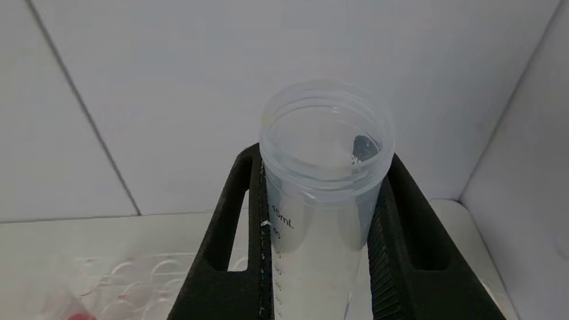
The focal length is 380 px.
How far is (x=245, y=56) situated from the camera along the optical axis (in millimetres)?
312

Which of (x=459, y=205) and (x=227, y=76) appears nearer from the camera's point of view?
(x=227, y=76)

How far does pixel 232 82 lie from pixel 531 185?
0.938 feet

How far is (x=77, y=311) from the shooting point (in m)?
0.324

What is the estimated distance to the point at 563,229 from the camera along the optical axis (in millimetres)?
310

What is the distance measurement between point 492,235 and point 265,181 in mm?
362

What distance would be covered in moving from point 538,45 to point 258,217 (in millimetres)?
313

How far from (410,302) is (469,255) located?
1.225ft

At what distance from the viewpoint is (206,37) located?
11.72 inches

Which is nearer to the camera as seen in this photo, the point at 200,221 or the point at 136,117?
the point at 136,117

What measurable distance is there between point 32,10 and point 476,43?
34.1cm

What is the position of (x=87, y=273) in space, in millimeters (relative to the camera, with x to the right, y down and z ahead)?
(-201, 116, 386)

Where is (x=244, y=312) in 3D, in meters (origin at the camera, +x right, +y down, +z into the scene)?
(-0.010, 0.039, 0.098)

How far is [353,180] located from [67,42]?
0.269 meters

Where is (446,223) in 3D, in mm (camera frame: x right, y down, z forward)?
(192, 76, 452)

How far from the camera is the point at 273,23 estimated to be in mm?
292

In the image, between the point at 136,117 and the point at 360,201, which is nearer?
the point at 360,201

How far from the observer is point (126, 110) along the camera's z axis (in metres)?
0.344

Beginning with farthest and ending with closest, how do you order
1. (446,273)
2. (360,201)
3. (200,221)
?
(200,221) → (360,201) → (446,273)

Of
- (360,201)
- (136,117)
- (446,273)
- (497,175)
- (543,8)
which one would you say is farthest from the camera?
(497,175)

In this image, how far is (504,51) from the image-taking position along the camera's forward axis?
0.325m

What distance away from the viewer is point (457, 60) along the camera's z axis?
0.327 m

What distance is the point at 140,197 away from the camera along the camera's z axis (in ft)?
1.441
